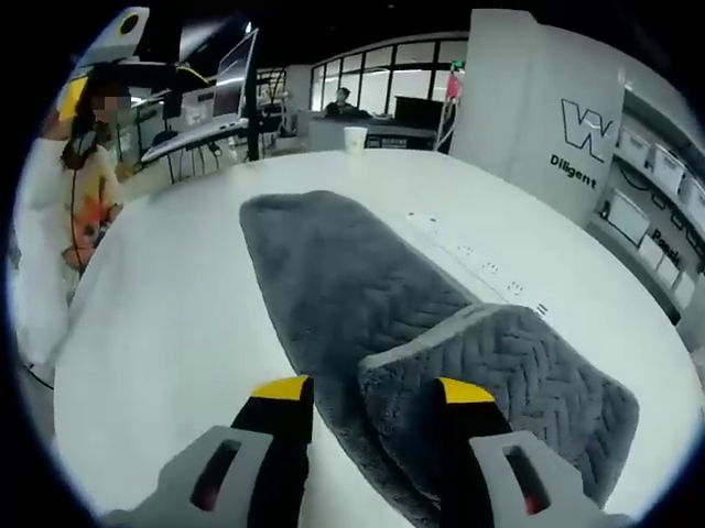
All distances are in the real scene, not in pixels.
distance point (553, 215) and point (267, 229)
Best guess: 0.743m.

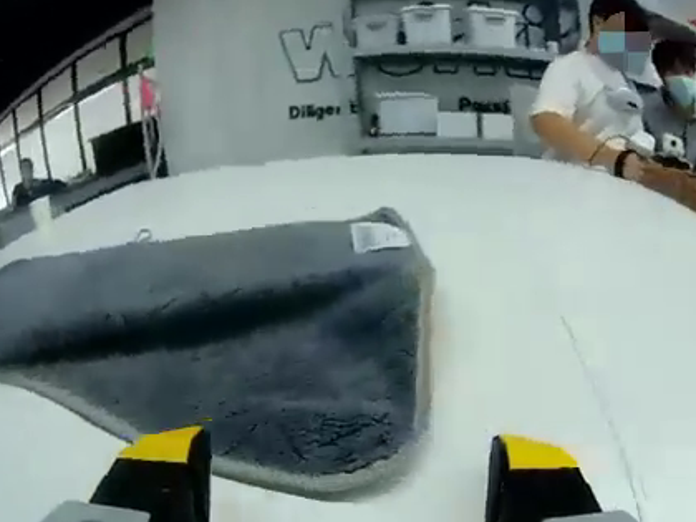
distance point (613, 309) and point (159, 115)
Best guess: 3.192m.

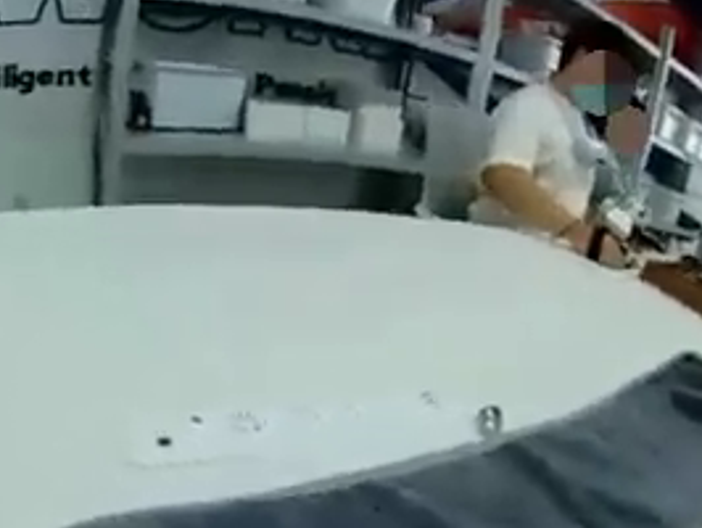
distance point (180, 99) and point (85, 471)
Best guess: 1.996m.

